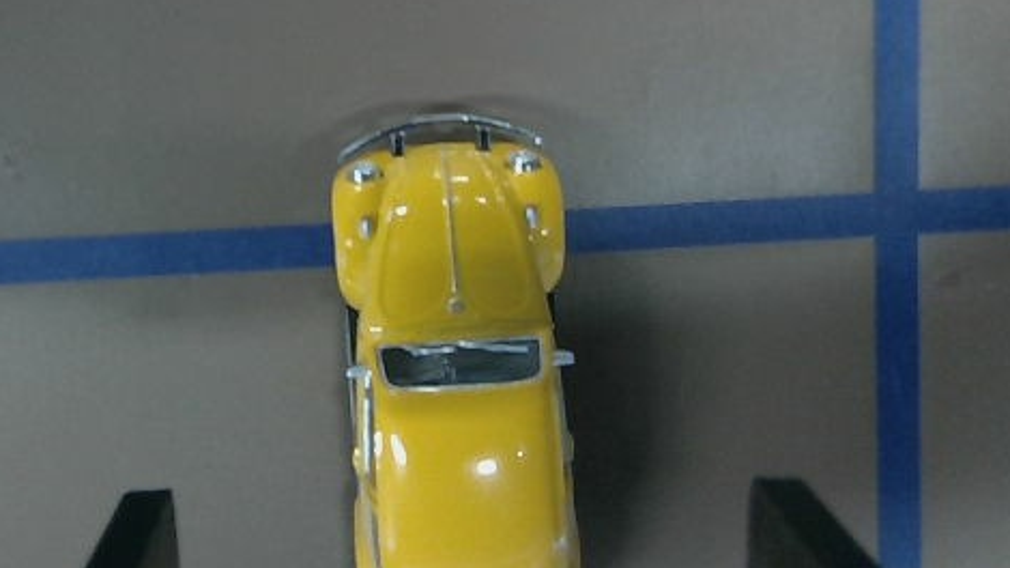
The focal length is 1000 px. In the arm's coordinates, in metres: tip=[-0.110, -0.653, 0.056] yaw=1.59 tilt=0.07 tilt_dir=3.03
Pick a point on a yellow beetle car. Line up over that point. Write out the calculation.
Yellow beetle car: at (458, 439)
Spot straight below the gripper: (443, 461)
Gap right in the image ≈ 0.003 m
Gap up in the image ≈ 0.004 m
Image right, in the arm's axes = (cos(yaw), sin(yaw)) = (cos(1.59), sin(1.59)) = (-0.019, 1.000)
Image up, in the arm's axes = (-sin(yaw), cos(yaw)) = (-1.000, -0.019)
Move = gap right × image right + gap up × image up = 0.003 × (-0.019, 1.000) + 0.004 × (-1.000, -0.019) = (-0.004, 0.003) m
Target = tip + move = (-0.110, -0.653) + (-0.004, 0.003) = (-0.114, -0.650) m
Length of the move = √((-0.004)² + 0.003²) = 0.005 m
Lined up already (within 0.02 m)? 0.005 < 0.02, so yes
